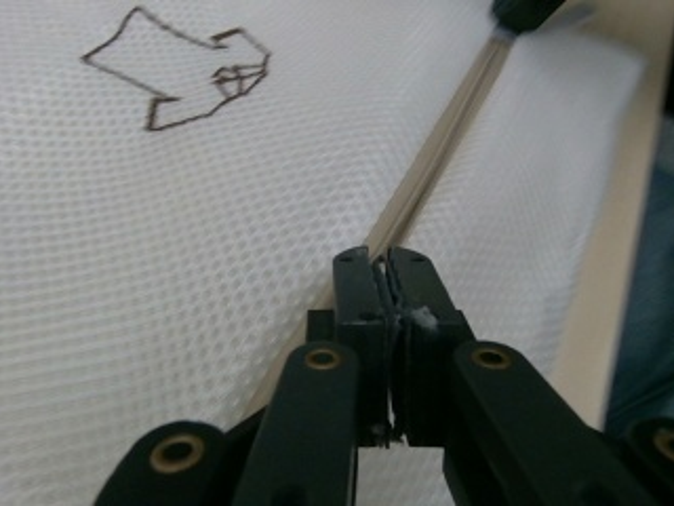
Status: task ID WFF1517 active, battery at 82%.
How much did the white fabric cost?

Can't tell from the photo.

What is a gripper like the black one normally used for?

It is used to grasp, hold and move objects.

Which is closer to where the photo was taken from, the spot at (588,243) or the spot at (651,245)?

The spot at (588,243)

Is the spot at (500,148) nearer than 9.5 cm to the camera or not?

No

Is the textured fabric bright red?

No, it's white.

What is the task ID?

The task ID is WFF1517.

